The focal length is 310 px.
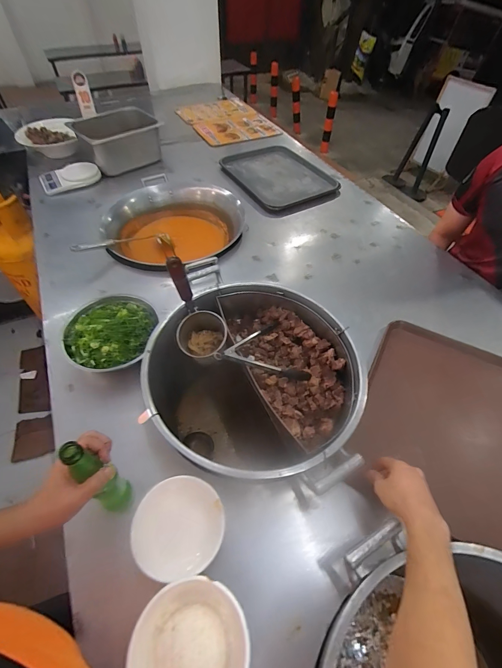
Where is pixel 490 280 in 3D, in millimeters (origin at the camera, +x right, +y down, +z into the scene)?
(773, -174, 1009)

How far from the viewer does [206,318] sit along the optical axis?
81.5 cm

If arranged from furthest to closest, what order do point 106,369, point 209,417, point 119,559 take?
point 209,417, point 106,369, point 119,559

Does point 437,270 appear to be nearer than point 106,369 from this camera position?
No

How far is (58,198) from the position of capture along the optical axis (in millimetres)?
1350

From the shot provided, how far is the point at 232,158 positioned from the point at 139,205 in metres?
0.509

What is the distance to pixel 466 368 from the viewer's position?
2.517ft

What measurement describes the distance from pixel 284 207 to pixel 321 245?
0.261 m

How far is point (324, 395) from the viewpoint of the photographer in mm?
734

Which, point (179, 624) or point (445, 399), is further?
point (445, 399)

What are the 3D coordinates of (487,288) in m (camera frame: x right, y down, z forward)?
(0.720, -0.140, 0.950)

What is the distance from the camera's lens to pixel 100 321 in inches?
30.62

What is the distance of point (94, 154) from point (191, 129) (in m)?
0.728

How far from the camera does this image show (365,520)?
0.544 meters

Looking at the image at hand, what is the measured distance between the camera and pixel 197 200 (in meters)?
1.281

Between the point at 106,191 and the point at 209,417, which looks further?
the point at 106,191

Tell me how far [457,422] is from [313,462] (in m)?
0.438

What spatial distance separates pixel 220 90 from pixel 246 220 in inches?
73.75

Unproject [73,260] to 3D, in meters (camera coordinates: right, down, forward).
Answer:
(-0.567, -0.236, 0.995)

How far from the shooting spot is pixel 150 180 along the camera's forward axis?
4.319 ft

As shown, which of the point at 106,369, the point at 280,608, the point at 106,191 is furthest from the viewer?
the point at 106,191

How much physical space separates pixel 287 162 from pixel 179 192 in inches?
20.27

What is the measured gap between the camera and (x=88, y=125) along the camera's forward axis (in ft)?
5.281
